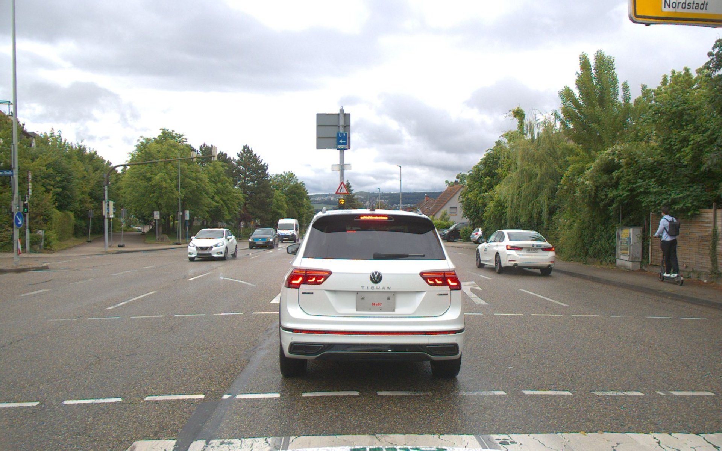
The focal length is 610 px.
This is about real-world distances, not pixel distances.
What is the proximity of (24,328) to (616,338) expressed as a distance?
29.6 feet

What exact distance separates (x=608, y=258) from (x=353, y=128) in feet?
55.9

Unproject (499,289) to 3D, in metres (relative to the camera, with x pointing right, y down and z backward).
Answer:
(3.26, 1.58, -14.90)

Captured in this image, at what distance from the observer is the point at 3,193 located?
35287mm

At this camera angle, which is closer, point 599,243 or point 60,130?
point 599,243

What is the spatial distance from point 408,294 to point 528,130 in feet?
103

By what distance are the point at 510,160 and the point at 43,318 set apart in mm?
34066

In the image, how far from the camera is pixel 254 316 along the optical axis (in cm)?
1021

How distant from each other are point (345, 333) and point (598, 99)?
21.9 metres

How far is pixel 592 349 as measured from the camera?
7.74 metres

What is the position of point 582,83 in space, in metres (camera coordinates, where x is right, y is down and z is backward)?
(8.40, -5.13, -23.65)

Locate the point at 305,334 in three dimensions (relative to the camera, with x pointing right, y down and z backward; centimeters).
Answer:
(-54, 95, -536)

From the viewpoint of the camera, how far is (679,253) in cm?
1636

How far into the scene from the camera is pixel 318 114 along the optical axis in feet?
117

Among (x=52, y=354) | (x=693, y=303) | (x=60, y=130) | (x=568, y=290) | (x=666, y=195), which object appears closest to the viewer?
(x=52, y=354)

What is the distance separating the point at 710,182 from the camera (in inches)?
798

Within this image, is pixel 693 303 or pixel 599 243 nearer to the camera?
pixel 693 303

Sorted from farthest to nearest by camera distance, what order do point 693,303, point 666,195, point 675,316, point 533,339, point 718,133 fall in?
point 666,195 > point 718,133 > point 693,303 > point 675,316 > point 533,339

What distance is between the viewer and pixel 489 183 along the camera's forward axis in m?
47.5

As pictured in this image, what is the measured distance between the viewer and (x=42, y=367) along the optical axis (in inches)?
269

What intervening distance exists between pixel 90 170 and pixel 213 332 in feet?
197

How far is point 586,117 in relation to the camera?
2406 centimetres

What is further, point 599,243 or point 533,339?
point 599,243
